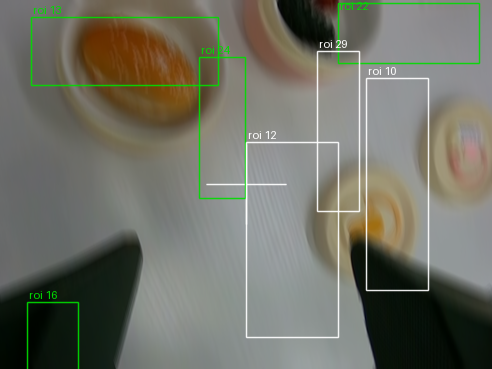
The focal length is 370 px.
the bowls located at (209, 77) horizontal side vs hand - left
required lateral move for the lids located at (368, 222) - right
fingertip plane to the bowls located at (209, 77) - 16.5 centimetres
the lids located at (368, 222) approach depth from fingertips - 13.1 centimetres
